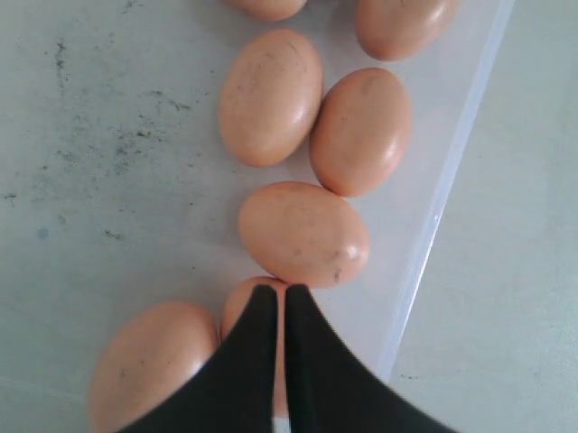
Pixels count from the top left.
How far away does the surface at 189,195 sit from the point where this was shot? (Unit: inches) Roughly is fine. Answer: Roughly 8in from the viewpoint.
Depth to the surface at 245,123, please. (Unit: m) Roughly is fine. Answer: That's 0.17m.
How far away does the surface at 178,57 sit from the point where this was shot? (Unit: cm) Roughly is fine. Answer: Depth: 20cm.
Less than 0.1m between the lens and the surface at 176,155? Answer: no
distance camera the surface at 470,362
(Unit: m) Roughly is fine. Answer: It's 0.24m away.
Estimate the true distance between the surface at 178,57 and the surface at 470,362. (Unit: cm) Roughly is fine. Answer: Somewhere around 21cm.
